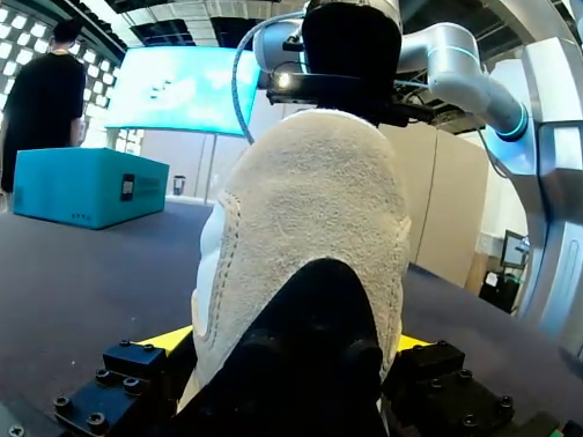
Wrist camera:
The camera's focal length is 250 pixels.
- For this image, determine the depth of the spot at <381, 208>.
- 3.0 inches.
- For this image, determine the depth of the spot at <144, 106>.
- 51.0 inches.
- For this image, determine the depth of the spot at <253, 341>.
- 2.3 inches.
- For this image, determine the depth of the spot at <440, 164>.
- 85.8 inches.
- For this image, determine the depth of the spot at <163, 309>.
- 6.3 inches.
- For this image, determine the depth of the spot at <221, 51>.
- 53.4 inches.
